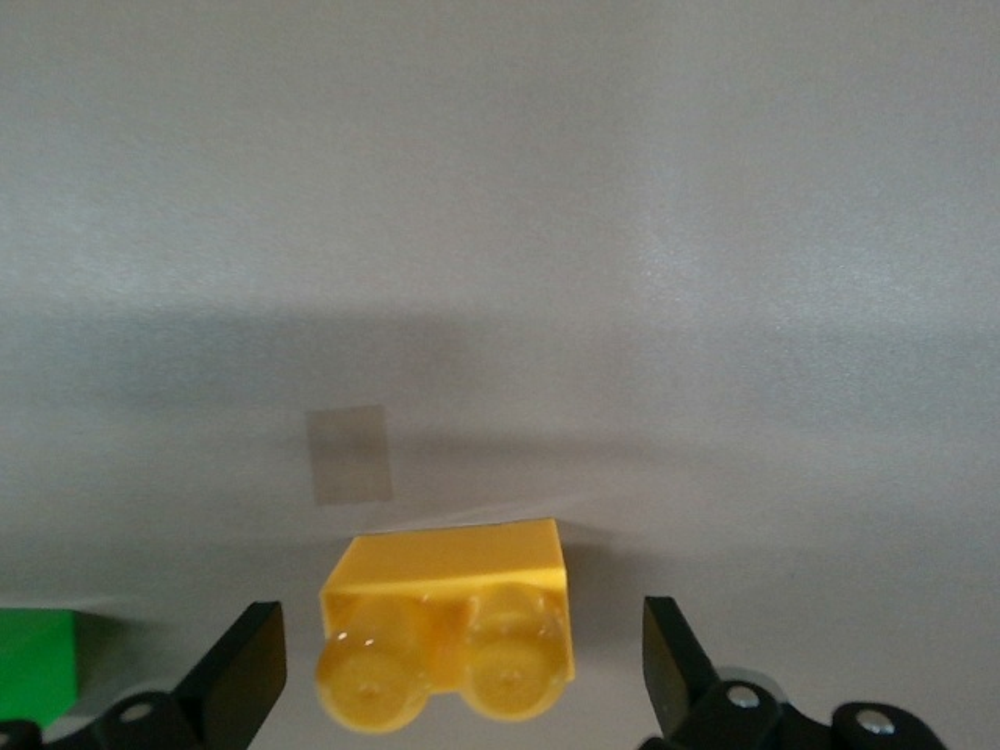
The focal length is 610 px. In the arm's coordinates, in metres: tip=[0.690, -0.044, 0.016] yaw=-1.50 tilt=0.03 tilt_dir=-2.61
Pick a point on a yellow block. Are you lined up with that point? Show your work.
Yellow block: pixel (449, 627)
Spot straight below the gripper: (466, 610)
Offset right in the picture ~ -0.005 m
Offset up in the picture ~ -0.002 m
Picture right, in the arm's axes = (cos(yaw), sin(yaw)) = (cos(-1.50), sin(-1.50)) = (0.071, -0.997)
Picture up, in the arm's axes = (-sin(yaw), cos(yaw)) = (0.997, 0.071)
Move = offset right * picture right + offset up * picture up = -0.005 * (0.071, -0.997) + (-0.002) * (0.997, 0.071) = (-0.002, 0.005) m
Goal = tip + move = (0.690, -0.044) + (-0.002, 0.005) = (0.688, -0.039) m
Length of the move = sqrt((-0.002)**2 + 0.005**2) = 0.005 m
Lined up (within 0.02 m)? 0.005 < 0.02, so yes
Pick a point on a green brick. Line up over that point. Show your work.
Green brick: pixel (36, 664)
Spot straight below the gripper: (466, 610)
Offset right in the picture ~ -0.127 m
Offset up in the picture ~ -0.018 m
Picture right, in the arm's axes = (cos(yaw), sin(yaw)) = (cos(-1.50), sin(-1.50)) = (0.071, -0.997)
Picture up, in the arm's axes = (-sin(yaw), cos(yaw)) = (0.997, 0.071)
Move = offset right * picture right + offset up * picture up = -0.127 * (0.071, -0.997) + (-0.018) * (0.997, 0.071) = (-0.027, 0.125) m
Goal = tip + move = (0.690, -0.044) + (-0.027, 0.125) = (0.663, 0.081) m
Length of the move = sqrt((-0.027)**2 + 0.125**2) = 0.128 m
Lined up to begin with (within 0.02 m)? 0.128 >= 0.02, so no
